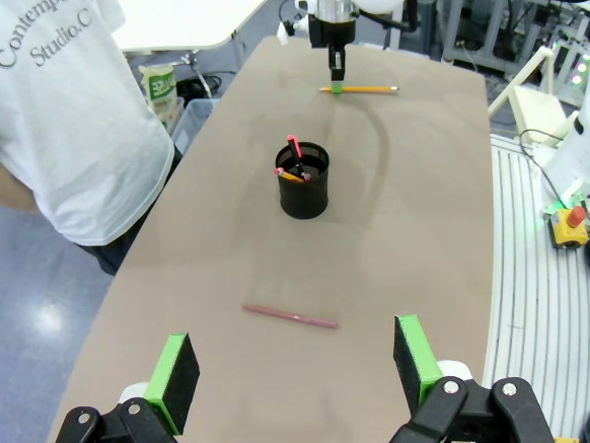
What is the true 3D distance from the red stop button at (572, 215) to the point at (236, 203)? Answer: 71.4 centimetres
the point at (162, 57) further than 200 centimetres from cam Answer: yes
Estimate the distance between the camera and the red stop button at (572, 215). Answer: 65.0 centimetres
Roughly how much farther back than the point at (320, 284) is the point at (379, 40)? Answer: 206.8 centimetres
